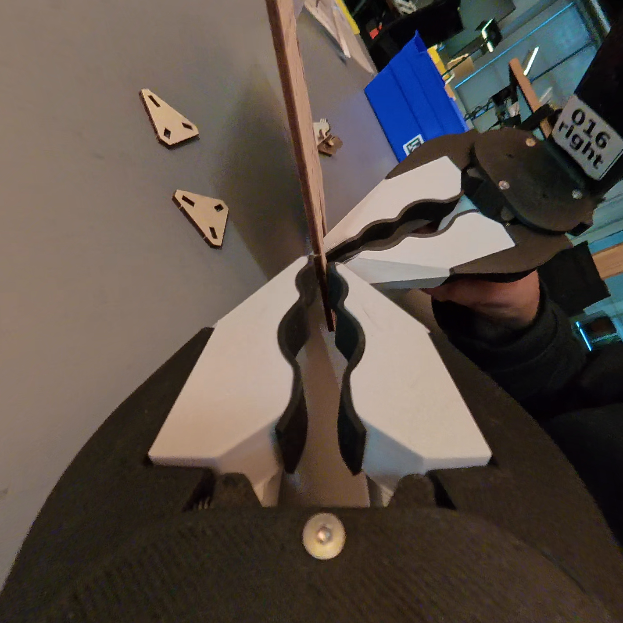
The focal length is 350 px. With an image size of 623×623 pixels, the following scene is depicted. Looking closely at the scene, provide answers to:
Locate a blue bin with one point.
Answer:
(414,102)

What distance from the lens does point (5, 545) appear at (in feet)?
0.280

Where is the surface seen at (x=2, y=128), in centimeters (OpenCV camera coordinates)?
(-9.7, -5.8, 11.5)

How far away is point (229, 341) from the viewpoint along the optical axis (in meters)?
0.092

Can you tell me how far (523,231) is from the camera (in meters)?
0.174

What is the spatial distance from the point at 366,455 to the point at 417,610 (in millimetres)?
30

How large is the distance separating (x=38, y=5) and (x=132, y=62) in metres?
0.036

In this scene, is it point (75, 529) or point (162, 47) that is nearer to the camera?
point (75, 529)

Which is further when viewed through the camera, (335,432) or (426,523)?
(335,432)

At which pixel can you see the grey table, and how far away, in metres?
[23,193], 0.113 metres

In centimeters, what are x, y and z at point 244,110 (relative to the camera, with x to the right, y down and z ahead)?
(-4.4, -13.6, 23.5)

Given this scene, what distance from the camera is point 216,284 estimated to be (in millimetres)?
160

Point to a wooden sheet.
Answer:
(287, 24)

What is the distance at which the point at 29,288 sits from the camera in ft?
0.347

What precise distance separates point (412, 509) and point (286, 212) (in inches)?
7.85

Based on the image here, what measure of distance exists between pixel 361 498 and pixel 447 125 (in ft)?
1.630

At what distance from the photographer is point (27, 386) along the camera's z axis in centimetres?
9.8

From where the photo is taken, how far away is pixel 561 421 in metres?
0.259

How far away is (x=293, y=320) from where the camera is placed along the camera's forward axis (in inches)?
4.05
